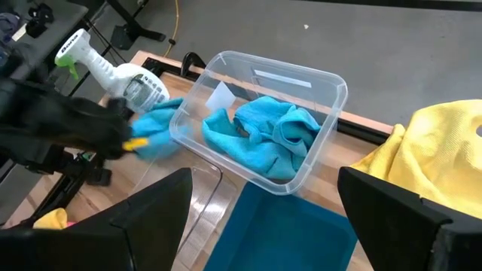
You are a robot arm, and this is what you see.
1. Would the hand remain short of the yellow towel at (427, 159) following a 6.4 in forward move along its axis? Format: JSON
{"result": true}
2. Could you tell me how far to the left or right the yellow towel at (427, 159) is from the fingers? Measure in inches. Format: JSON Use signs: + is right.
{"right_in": 10.6}
